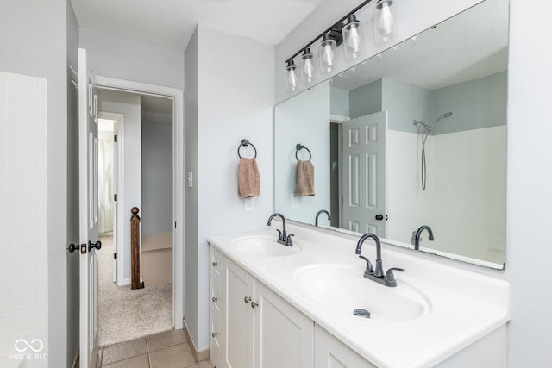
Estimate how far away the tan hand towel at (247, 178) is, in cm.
204.1
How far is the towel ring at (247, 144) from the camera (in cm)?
209.4
